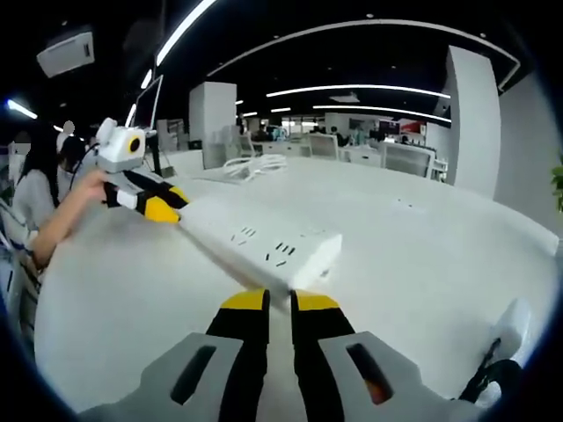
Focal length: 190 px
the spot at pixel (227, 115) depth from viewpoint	4.136 m.
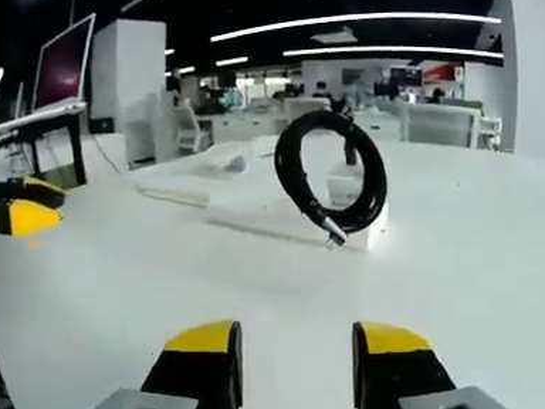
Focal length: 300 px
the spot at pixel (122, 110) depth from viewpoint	3.942 m.
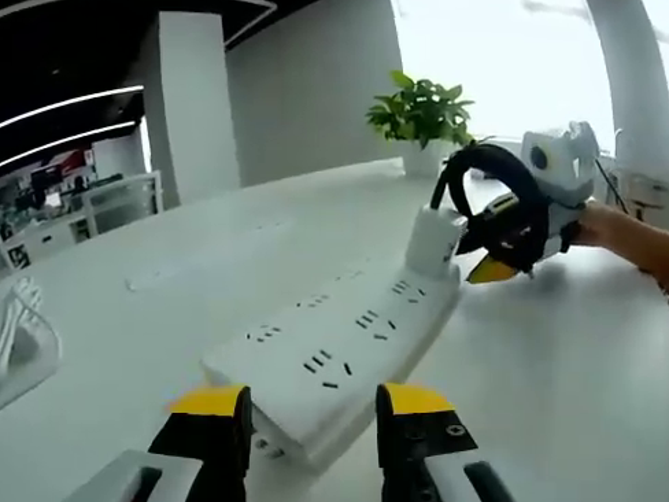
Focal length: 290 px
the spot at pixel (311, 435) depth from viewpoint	0.103 m.
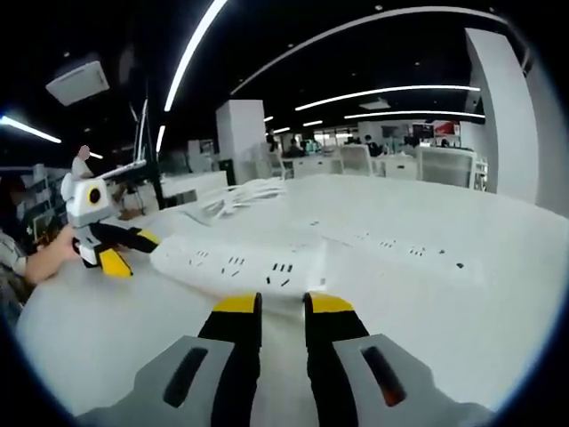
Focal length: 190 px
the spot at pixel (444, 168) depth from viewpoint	0.849 m.
